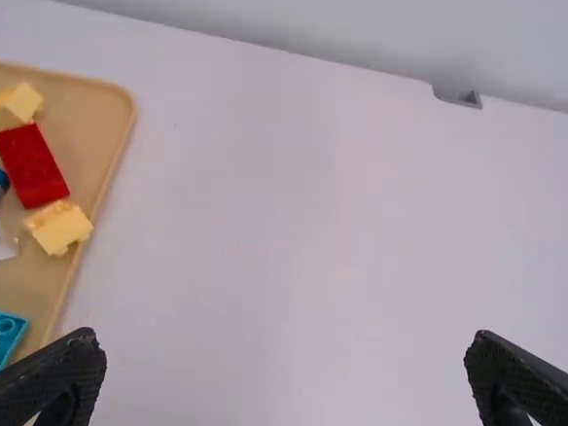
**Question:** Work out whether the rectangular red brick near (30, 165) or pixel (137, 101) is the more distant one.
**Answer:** pixel (137, 101)

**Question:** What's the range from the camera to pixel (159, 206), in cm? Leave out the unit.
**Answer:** 30.9

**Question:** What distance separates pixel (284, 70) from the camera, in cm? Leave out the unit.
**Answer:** 43.8

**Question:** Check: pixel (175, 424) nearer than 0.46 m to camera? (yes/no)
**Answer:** yes

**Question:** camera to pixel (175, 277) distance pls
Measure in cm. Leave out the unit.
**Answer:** 28.0

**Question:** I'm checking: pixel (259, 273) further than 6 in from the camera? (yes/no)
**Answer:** yes

